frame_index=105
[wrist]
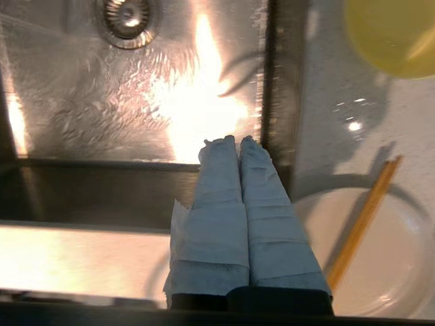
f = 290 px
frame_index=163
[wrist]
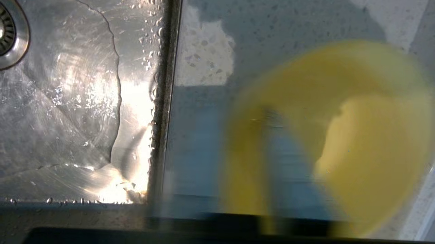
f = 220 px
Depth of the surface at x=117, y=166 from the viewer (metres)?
about 0.356 meters
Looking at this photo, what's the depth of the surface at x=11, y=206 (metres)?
about 0.339 meters
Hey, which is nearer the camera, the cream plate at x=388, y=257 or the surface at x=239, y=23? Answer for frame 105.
the cream plate at x=388, y=257
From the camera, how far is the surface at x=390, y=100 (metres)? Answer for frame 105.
about 0.299 meters
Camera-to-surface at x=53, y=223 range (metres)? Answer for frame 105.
about 0.384 meters
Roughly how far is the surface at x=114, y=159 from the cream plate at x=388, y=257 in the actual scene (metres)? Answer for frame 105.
about 0.464 meters
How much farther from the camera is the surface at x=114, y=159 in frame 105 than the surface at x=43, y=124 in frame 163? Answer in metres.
0.228 meters
